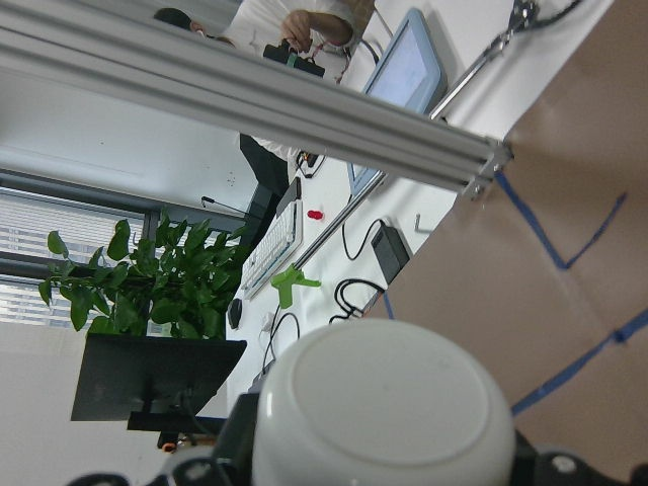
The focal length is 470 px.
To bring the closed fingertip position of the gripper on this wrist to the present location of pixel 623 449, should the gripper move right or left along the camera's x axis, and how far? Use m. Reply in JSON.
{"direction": "right", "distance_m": 0.210}

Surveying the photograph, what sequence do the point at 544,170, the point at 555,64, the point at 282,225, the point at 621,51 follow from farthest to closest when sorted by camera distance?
the point at 282,225, the point at 555,64, the point at 544,170, the point at 621,51

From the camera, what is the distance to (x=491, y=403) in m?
0.112

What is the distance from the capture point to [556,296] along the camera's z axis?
1.395ft

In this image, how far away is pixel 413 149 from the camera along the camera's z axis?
46.7 cm

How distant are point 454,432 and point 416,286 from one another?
52.0cm

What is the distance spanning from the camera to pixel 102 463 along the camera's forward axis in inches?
87.11

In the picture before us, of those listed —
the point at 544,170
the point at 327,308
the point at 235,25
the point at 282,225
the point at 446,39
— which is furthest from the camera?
the point at 235,25

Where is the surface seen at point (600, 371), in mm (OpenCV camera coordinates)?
(220, 103, 377)

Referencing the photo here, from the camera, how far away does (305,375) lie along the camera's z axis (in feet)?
0.380

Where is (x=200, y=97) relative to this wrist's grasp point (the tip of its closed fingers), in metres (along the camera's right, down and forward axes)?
(-0.115, -0.178, 0.229)

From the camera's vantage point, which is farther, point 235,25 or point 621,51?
point 235,25

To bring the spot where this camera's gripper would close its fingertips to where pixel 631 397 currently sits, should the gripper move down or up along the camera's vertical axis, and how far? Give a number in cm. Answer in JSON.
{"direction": "down", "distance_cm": 5.8}

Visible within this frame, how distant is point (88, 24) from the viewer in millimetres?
338

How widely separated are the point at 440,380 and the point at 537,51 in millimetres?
608

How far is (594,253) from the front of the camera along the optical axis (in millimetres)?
399

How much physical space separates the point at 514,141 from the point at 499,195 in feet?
0.193

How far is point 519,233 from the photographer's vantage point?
0.476m

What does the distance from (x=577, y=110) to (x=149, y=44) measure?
14.91 inches

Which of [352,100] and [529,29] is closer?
[352,100]

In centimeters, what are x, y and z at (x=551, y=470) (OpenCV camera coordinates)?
(5.0, 5.0, 10.4)

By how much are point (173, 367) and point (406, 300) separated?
0.632 metres

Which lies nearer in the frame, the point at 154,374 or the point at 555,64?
the point at 555,64

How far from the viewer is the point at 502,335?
47.2cm

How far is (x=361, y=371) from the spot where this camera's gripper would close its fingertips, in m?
0.050

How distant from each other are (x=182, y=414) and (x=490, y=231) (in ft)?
3.029

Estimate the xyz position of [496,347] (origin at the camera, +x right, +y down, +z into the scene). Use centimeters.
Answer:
(17.3, 10.6, 47.8)
